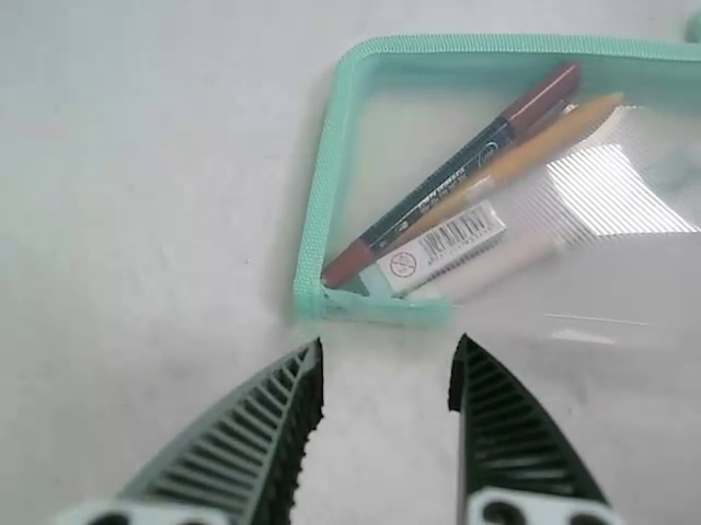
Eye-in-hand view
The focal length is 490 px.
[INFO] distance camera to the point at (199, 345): 220 mm.
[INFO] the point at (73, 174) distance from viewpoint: 249 mm.
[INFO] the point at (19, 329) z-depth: 231 mm.
